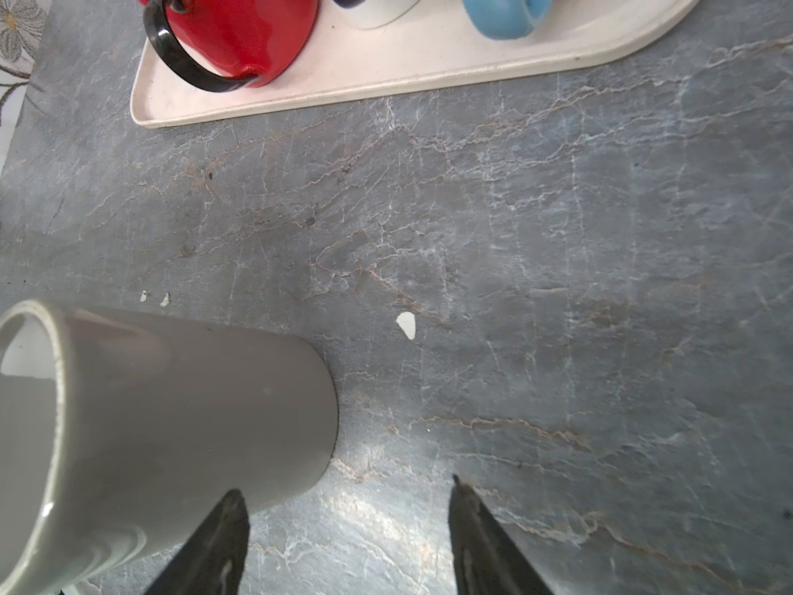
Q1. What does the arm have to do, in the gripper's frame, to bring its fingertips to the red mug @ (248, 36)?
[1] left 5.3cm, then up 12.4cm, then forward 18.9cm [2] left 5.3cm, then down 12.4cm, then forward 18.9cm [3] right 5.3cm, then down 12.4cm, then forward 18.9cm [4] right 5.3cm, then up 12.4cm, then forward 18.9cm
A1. 1

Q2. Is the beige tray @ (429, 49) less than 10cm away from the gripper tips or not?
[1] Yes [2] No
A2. 2

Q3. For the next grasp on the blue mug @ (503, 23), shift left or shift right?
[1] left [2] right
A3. 2

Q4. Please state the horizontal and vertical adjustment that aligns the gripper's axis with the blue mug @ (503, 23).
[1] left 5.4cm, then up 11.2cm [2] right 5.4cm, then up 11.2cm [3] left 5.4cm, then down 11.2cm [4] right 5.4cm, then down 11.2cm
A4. 2

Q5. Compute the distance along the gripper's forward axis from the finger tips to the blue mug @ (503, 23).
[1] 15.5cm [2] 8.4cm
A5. 2

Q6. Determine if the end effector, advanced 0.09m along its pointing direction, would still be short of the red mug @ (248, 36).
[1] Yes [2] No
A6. 1

